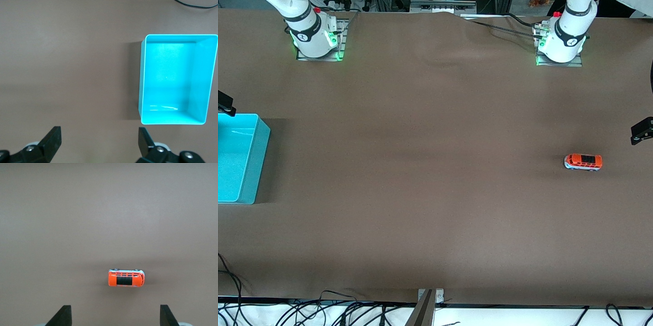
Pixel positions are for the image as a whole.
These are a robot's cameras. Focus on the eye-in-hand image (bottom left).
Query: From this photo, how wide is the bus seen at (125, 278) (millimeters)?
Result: approx. 53 millimeters
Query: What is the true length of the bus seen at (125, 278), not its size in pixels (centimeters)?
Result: approx. 11.8 centimeters
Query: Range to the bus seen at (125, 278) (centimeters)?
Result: approx. 48.1 centimeters
